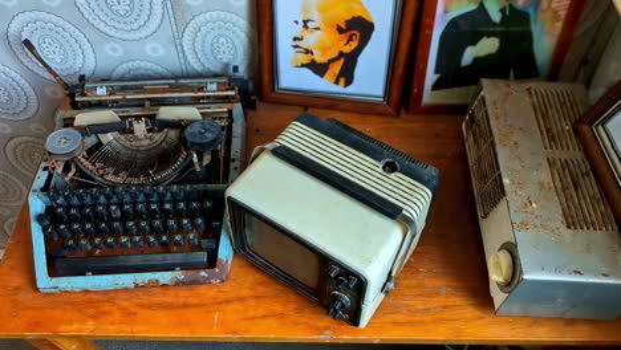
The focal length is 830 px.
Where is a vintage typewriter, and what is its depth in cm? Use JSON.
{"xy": [138, 183], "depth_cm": 121.4}
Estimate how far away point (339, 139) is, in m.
1.126
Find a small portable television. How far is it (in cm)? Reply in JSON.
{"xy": [332, 214], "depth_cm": 105.4}
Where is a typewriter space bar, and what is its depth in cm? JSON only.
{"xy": [130, 263], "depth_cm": 115.3}
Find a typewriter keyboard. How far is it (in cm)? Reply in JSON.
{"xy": [132, 228], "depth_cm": 117.0}
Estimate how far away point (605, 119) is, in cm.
113.2
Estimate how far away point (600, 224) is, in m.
1.085
